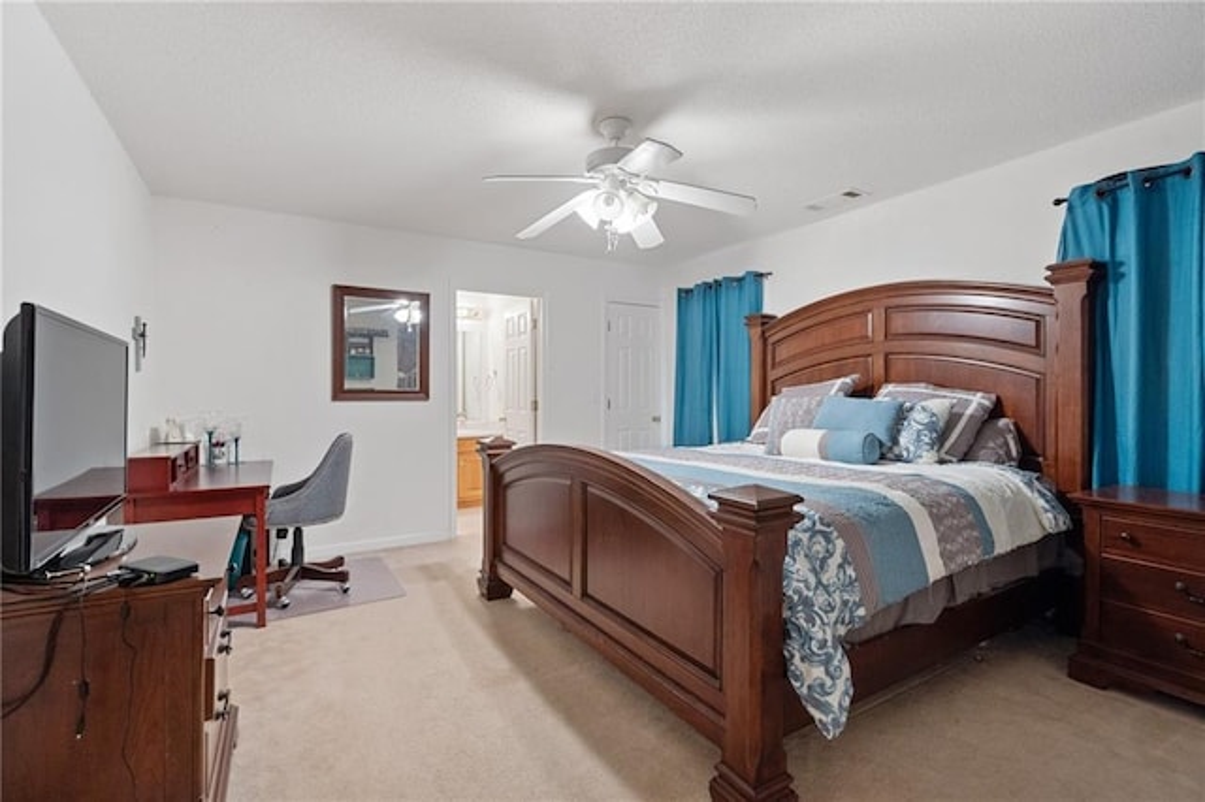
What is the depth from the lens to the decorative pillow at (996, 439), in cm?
298.4
